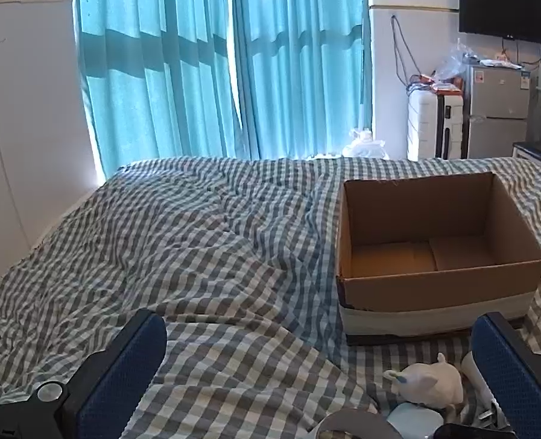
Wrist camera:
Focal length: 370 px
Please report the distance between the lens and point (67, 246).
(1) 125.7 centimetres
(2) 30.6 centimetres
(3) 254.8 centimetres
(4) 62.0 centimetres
4
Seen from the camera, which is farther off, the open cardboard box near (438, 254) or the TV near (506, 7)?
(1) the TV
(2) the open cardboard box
1
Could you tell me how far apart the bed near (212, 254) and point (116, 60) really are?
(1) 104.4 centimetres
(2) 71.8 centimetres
1
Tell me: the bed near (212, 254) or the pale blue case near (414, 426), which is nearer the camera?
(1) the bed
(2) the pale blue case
2
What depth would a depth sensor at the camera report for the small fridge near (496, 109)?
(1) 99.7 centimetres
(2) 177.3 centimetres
2
